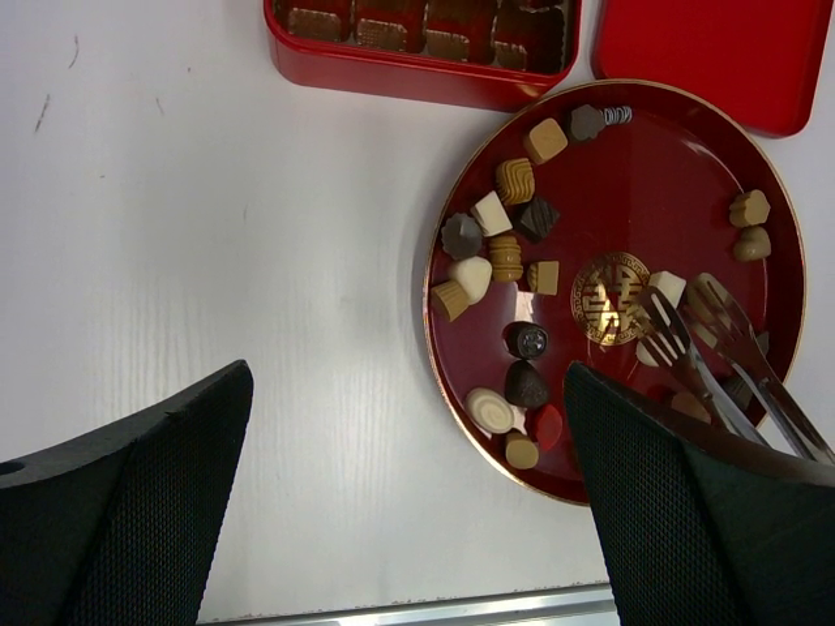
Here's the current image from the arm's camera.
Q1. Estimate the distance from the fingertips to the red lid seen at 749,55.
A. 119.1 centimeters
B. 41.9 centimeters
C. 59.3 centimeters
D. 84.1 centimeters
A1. B

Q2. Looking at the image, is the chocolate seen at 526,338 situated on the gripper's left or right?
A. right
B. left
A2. A

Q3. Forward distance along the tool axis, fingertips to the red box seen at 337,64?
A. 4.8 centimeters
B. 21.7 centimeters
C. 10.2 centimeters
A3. B

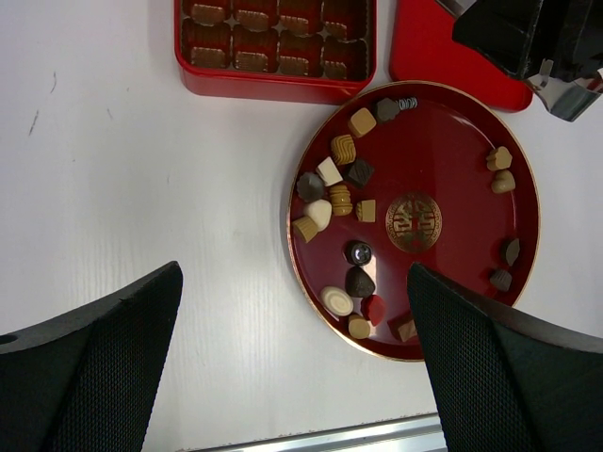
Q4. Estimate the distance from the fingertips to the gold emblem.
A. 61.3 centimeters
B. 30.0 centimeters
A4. B

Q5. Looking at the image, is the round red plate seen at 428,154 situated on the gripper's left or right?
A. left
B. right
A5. B

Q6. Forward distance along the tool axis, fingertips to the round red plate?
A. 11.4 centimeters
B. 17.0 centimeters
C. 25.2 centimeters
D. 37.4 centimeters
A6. C

